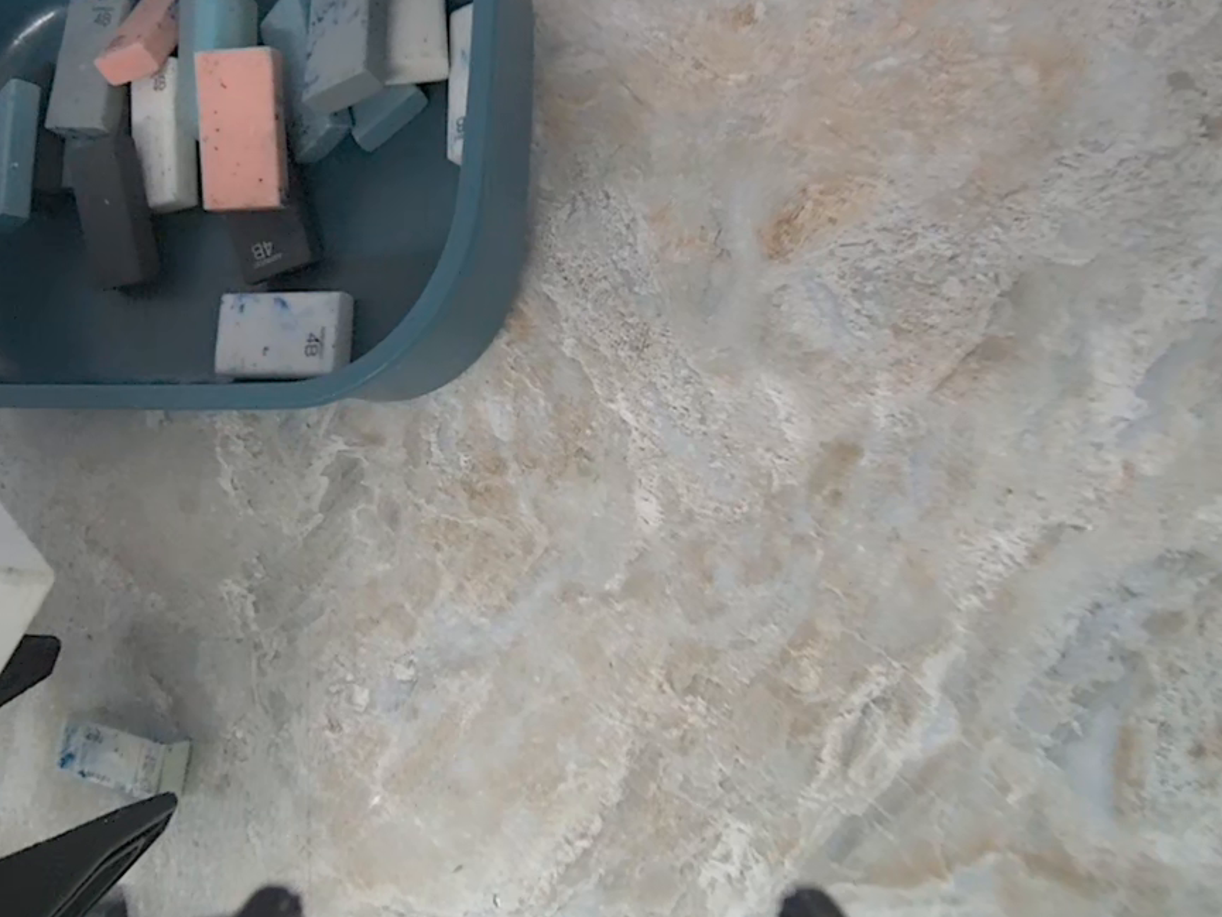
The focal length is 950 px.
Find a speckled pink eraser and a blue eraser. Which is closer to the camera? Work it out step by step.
Speckled pink eraser: pixel (235, 74), depth ≈ 28.4 cm
Blue eraser: pixel (19, 103), depth ≈ 32.1 cm
Compare the depths: 28.4 < 32.1
Closer to the camera: speckled pink eraser
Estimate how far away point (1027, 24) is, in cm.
24.9
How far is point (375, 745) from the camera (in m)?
0.281
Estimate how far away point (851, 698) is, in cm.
24.1
